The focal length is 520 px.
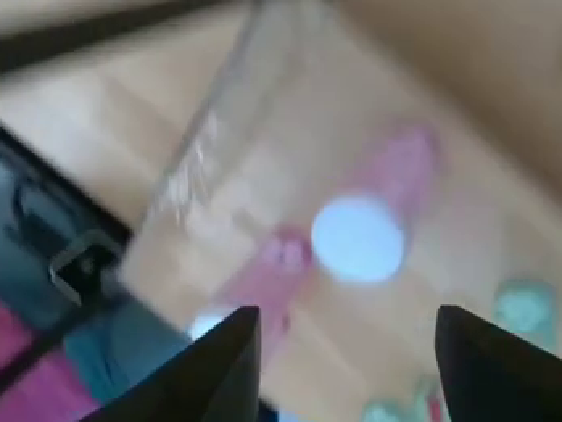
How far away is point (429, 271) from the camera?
8.30 inches

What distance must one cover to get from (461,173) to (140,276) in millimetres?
190

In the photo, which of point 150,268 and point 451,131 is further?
point 150,268

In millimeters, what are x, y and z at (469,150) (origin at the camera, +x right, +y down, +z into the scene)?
(65, -21, 179)

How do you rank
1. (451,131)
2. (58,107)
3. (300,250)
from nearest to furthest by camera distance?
(451,131)
(300,250)
(58,107)

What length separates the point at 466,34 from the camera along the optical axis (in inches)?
7.89

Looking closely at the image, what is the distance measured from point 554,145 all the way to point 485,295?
0.219 feet

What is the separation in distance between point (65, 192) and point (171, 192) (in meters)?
0.140

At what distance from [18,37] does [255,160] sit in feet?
0.413

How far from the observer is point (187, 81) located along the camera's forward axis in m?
0.272

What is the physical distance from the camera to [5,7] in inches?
11.85

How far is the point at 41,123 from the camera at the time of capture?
340 mm

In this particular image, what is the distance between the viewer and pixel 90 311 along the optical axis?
0.960 ft

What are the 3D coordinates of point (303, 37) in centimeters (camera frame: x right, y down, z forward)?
(0.8, -6.0, 18.4)

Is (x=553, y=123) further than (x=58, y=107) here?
No

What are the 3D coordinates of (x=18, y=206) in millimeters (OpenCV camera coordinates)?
(-171, -2, 353)

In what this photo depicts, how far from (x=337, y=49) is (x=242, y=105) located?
0.154 feet

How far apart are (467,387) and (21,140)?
346 millimetres

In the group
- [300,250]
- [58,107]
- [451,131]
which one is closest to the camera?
[451,131]

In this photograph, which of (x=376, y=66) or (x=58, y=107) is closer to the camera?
(x=376, y=66)

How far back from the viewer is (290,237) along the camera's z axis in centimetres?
23.5

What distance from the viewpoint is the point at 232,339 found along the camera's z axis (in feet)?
0.278

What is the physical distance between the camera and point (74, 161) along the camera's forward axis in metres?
0.345
